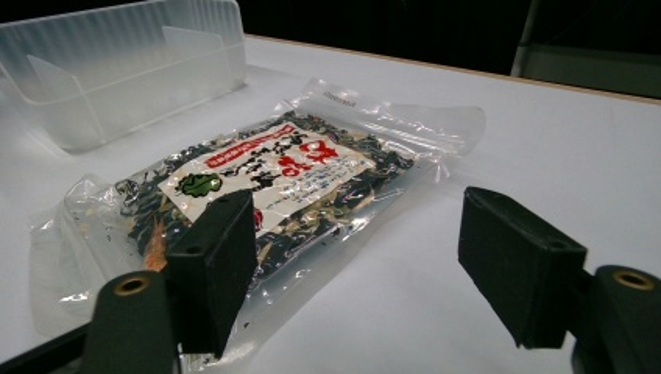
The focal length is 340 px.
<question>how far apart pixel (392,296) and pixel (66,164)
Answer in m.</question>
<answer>approximately 0.298 m</answer>
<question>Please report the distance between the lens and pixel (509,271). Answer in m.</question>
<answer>approximately 0.077 m</answer>
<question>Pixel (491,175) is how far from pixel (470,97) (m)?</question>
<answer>approximately 0.147 m</answer>
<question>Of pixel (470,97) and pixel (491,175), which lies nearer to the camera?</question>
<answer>pixel (491,175)</answer>
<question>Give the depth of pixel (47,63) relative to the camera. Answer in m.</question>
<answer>approximately 0.353 m</answer>
